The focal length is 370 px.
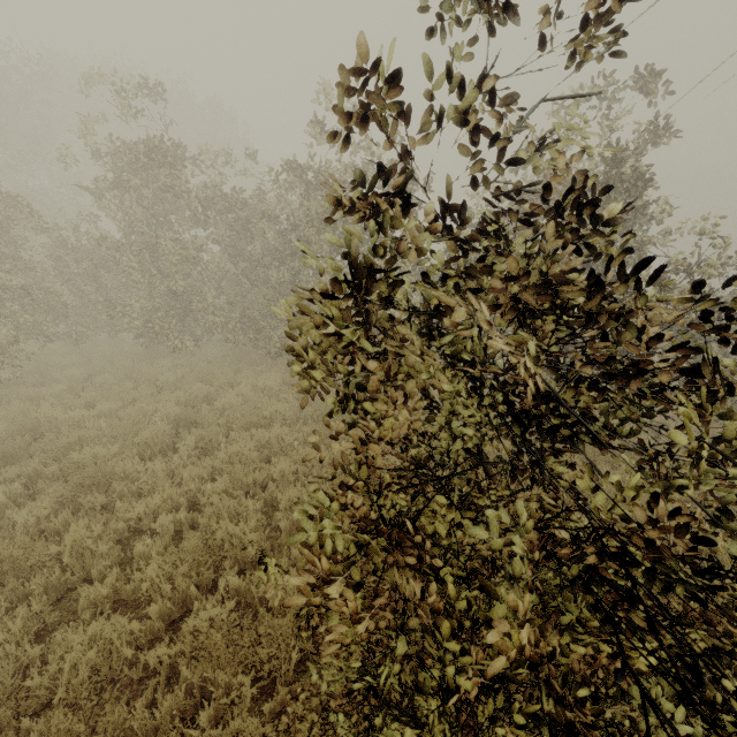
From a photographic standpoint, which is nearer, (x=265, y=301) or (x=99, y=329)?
(x=265, y=301)

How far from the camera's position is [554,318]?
5.02ft

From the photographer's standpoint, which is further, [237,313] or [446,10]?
[237,313]

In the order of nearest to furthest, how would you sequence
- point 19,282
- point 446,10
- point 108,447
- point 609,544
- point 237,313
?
point 609,544 → point 446,10 → point 108,447 → point 19,282 → point 237,313

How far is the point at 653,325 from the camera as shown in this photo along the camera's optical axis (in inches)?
62.9

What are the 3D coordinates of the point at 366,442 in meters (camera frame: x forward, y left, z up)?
(2.21, 0.01, -0.44)

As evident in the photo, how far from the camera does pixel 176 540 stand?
5281 mm

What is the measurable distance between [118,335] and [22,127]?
13.4 m

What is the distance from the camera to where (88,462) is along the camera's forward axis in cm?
613

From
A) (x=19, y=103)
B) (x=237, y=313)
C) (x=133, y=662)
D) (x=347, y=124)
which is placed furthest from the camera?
(x=19, y=103)

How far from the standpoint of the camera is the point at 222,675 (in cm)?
333

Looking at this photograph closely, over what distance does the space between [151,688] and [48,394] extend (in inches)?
323

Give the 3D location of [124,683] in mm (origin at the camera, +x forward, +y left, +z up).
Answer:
(3559, 2352, -3041)

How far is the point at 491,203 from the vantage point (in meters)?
1.71

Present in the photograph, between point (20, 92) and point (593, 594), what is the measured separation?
27177mm

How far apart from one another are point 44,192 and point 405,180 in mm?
22829

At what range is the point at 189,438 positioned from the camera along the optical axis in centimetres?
722

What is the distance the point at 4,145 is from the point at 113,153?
11.8 m

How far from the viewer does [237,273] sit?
10.9 metres

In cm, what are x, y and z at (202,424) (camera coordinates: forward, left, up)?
(847, 382, -128)

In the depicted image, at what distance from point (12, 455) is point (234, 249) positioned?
767 centimetres

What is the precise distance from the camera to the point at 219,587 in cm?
435

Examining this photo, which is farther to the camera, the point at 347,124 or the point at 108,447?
the point at 108,447
